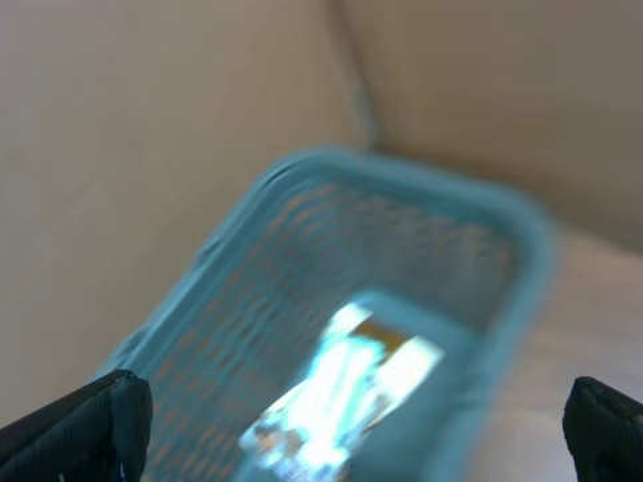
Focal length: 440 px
Between the point at column 383, row 371 and the point at column 10, row 265, the one closer to the camera is the point at column 10, row 265.
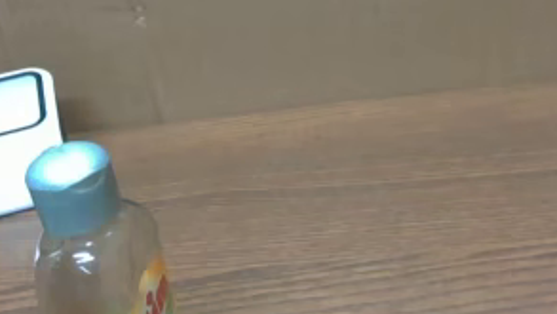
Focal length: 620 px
Between the point at column 288, row 88 and the point at column 272, row 311, the one closer to the camera is the point at column 272, row 311.
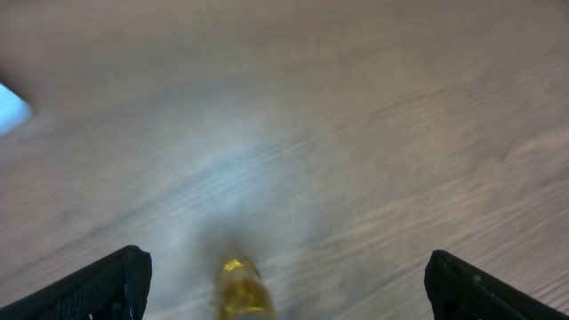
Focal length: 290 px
Between the point at column 62, row 139 and the point at column 252, row 48, the one closer to the camera is the point at column 62, row 139.
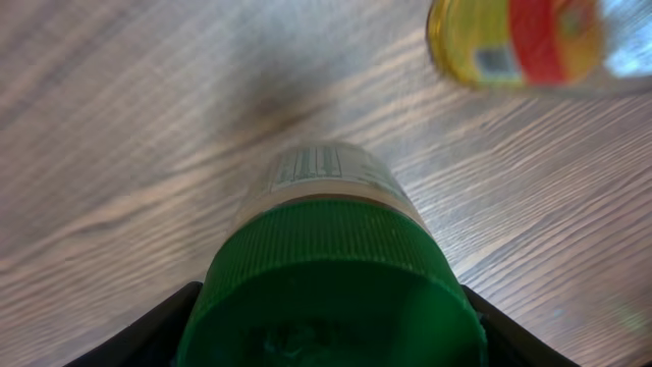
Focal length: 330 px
Between the point at column 188, row 113 and the point at column 566, row 308, the one closer to the camera is the point at column 188, row 113.
